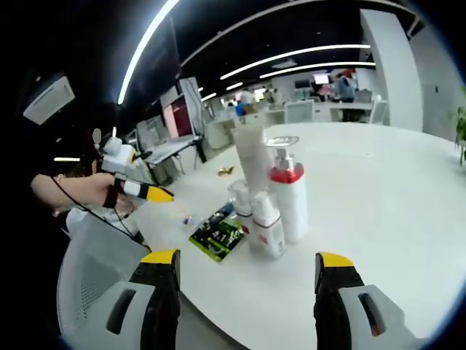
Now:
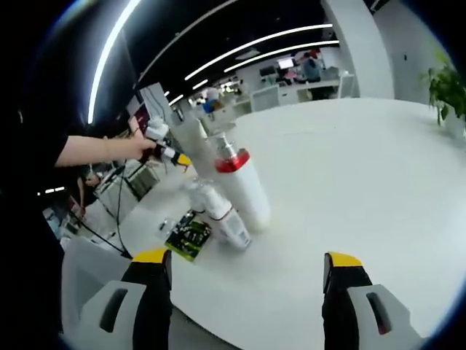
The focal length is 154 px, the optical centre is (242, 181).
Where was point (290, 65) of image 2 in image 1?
[326, 81]
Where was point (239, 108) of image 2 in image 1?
[272, 116]
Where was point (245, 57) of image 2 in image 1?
[281, 67]
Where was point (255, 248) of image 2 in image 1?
[288, 257]
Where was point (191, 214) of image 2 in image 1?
[221, 214]
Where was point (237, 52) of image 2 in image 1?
[275, 60]
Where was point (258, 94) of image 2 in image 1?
[292, 106]
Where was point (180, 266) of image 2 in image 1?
[204, 265]
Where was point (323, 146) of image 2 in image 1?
[356, 170]
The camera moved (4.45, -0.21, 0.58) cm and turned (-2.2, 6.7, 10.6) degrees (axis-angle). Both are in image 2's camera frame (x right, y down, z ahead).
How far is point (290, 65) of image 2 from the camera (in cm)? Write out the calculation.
In image 1: (326, 81)
Lens distortion: too large to triangulate
Depth by eye ≈ 372.7 cm
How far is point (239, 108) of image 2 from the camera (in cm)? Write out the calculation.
In image 1: (272, 116)
Lens distortion: too large to triangulate
Depth by eye ≈ 247.5 cm
